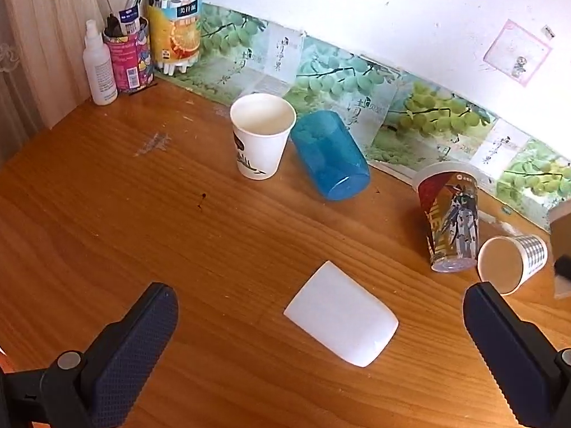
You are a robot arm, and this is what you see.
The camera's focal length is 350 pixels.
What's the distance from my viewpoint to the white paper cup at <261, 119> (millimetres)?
383 millimetres
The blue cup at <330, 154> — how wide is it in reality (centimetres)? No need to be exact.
6 centimetres
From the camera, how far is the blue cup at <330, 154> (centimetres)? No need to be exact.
39 centimetres
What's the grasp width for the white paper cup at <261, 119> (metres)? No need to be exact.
0.06 metres
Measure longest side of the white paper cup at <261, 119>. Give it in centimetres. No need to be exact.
10 centimetres
